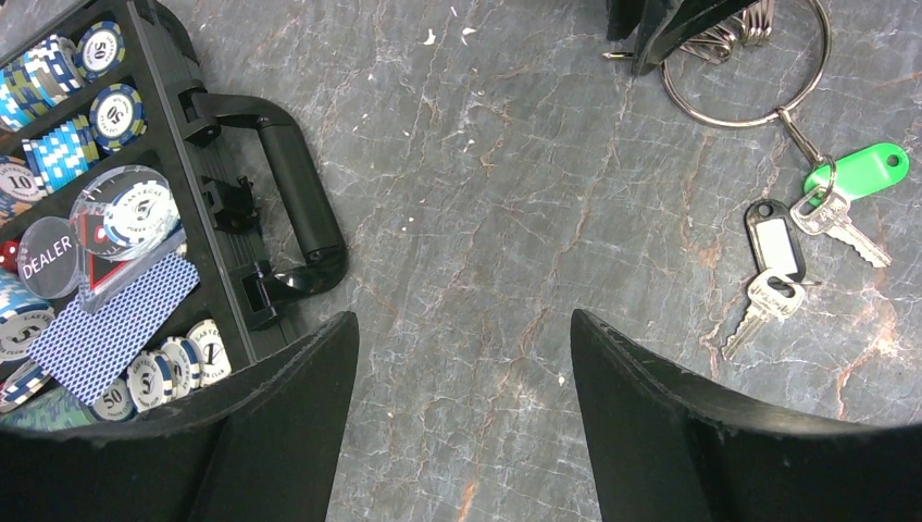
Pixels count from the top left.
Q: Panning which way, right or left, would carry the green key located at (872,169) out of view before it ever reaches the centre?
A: left
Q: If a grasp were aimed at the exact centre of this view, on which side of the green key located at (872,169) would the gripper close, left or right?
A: left
